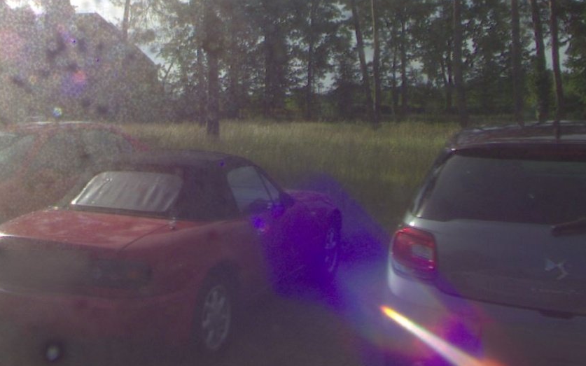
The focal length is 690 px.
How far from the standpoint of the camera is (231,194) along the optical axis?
4.79 metres

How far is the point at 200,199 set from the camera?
15.3ft

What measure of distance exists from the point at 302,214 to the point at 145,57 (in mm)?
54023

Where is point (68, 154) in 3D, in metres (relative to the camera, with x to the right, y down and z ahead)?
(-2.36, -0.27, 6.98)

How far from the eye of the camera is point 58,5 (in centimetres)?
1541

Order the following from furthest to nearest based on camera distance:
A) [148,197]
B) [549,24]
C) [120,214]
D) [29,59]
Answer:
[549,24] → [29,59] → [148,197] → [120,214]

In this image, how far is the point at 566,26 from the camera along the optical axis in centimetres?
5275

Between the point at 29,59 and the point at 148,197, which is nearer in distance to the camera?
the point at 148,197

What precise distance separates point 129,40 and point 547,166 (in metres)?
56.3

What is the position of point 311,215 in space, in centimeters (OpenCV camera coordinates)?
(13, 25, 585)

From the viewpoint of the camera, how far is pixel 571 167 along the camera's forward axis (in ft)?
12.0

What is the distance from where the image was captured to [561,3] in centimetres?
4953

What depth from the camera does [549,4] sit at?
164 feet

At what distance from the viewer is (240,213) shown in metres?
4.79

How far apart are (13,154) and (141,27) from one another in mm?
52784

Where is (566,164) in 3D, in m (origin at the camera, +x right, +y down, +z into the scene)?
(1.30, -0.10, 3.70)

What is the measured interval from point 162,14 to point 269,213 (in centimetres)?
5569

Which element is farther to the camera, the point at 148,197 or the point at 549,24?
the point at 549,24

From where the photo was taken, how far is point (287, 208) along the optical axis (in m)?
5.41

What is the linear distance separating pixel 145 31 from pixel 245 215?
57.0 m

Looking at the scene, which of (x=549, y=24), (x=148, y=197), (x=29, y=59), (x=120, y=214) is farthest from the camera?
(x=549, y=24)

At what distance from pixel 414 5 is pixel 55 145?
5369 cm
